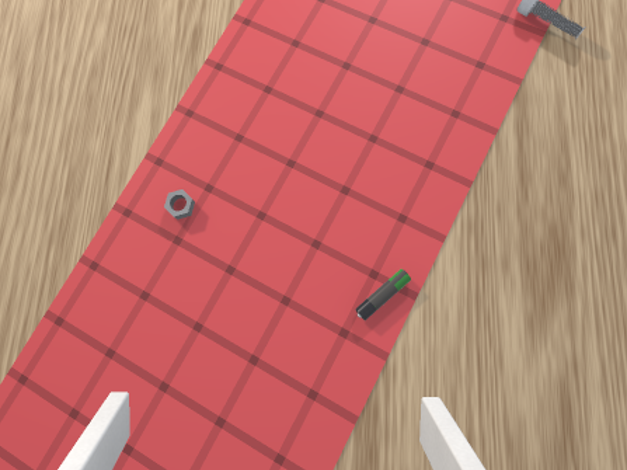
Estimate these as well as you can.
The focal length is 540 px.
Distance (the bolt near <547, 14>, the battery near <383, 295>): 25.5 centimetres
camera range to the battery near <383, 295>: 38.5 centimetres
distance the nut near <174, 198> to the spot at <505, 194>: 24.8 centimetres
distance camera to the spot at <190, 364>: 38.9 centimetres
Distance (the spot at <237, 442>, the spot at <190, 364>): 6.2 centimetres
